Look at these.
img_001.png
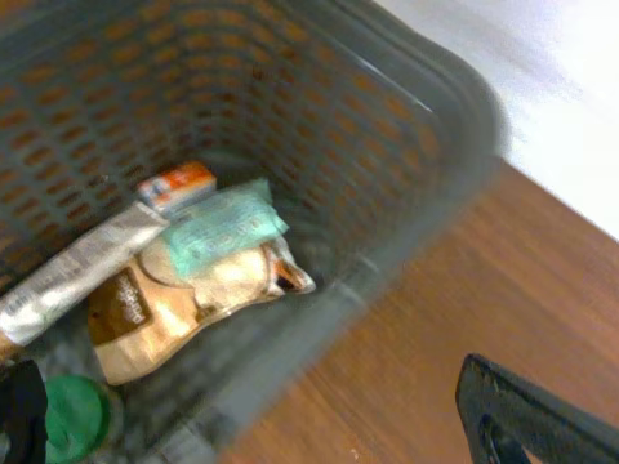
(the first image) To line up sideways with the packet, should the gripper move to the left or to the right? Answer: left
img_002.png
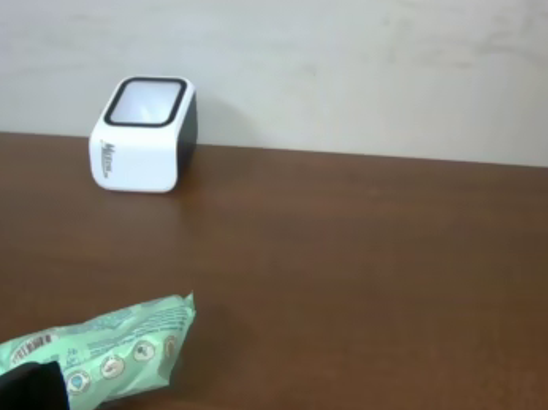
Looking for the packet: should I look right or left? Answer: left
